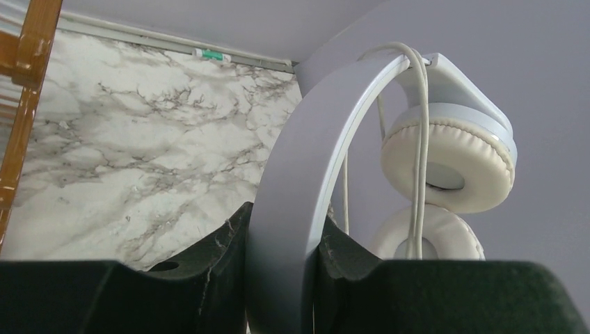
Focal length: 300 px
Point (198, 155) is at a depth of 53 cm.
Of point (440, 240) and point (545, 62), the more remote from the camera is point (545, 62).
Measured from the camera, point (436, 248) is 20 cm away.
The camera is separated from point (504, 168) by 17 cm.
